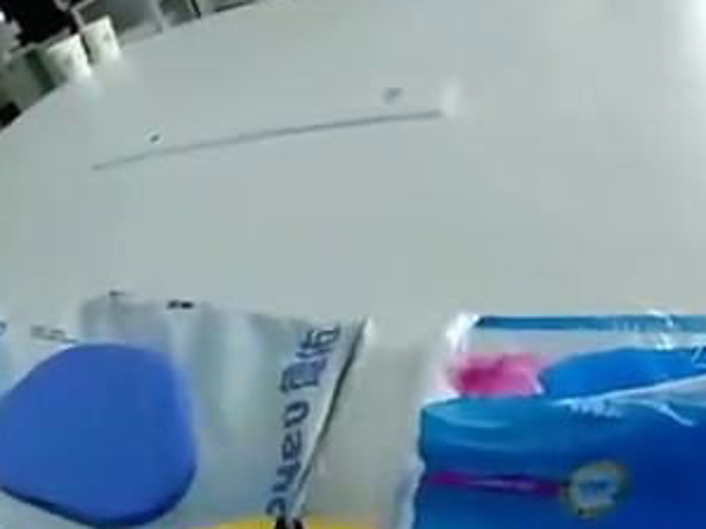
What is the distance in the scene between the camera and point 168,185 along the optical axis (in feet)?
1.032

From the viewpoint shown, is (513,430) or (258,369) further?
(258,369)

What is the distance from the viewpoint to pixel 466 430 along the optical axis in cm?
9.9

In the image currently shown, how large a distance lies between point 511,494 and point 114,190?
331 mm

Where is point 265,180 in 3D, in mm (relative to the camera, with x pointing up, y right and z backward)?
(49, -50, -285)

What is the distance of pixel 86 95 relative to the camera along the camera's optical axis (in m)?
0.648

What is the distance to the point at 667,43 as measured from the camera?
1.134ft

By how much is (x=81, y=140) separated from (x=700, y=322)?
54.4 cm

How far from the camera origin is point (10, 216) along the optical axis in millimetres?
369

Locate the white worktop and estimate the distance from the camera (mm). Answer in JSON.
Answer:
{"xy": [636, 107], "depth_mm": 268}

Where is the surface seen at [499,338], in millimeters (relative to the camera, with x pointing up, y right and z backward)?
(-24, 50, -164)

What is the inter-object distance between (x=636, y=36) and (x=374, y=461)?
0.428 metres

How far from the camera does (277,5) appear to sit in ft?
2.464

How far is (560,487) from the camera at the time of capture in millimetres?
106

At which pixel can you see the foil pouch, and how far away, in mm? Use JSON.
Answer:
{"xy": [270, 414], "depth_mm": 151}

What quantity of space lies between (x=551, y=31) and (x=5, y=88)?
490.7 centimetres

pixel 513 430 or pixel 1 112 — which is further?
pixel 1 112

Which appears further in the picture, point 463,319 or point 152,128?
point 152,128

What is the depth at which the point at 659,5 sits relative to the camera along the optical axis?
1.438ft
